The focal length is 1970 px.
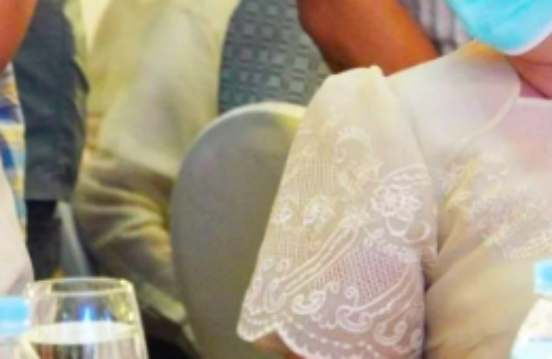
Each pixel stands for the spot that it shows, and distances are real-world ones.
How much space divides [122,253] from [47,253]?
0.19m

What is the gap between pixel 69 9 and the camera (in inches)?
142

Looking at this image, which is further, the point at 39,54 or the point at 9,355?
the point at 39,54

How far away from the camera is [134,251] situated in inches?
143

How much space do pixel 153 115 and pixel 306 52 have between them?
383mm

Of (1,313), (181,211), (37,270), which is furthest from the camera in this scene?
(37,270)

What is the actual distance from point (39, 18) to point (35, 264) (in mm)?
463

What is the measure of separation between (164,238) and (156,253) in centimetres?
7

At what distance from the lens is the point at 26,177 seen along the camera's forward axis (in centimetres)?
349

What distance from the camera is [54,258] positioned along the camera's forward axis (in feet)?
11.5

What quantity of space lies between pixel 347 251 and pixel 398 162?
0.12 m

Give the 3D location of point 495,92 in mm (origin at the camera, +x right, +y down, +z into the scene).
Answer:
(263, -104, 2373)

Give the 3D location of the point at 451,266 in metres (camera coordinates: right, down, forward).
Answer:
(0.21, 0.10, 2.32)

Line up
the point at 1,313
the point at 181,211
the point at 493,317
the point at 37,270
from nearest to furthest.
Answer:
the point at 1,313 < the point at 493,317 < the point at 181,211 < the point at 37,270

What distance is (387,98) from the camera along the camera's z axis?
7.72ft

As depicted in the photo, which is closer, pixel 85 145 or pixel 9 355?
pixel 9 355

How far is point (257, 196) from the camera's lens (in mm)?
2676

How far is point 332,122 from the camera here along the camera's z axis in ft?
7.66

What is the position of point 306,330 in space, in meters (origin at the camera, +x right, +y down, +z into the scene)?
(0.04, 0.17, 2.26)

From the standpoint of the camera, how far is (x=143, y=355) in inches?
61.5

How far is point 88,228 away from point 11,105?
78cm

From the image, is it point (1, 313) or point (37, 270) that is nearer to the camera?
point (1, 313)

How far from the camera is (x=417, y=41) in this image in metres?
2.89
